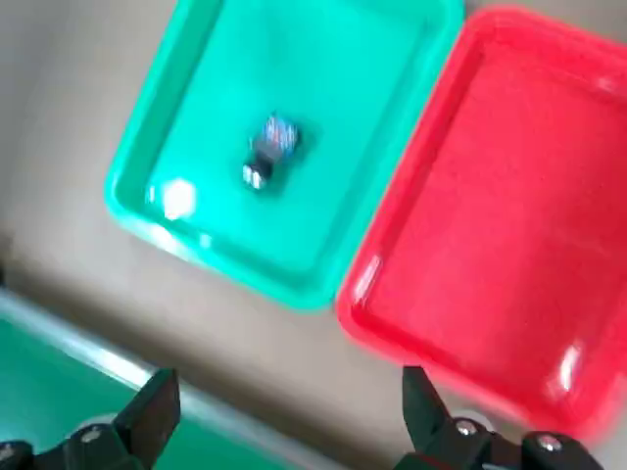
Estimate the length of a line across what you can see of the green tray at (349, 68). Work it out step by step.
True size: about 25.7 cm
Opposite edges: (157, 55), (396, 162)
Apparent size = sqrt((396 - 157)^2 + (162 - 55)^2) = 262 px
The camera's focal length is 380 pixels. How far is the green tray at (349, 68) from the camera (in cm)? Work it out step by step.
Distance from the camera = focal length * true size / apparent size = 380 * 25.7 / 262 = 37.3 cm
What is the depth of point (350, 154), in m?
0.381
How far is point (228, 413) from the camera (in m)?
0.351
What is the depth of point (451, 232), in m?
0.369
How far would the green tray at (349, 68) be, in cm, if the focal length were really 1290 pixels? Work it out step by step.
Distance from the camera = focal length * true size / apparent size = 1290 * 25.7 / 262 = 126.5 cm
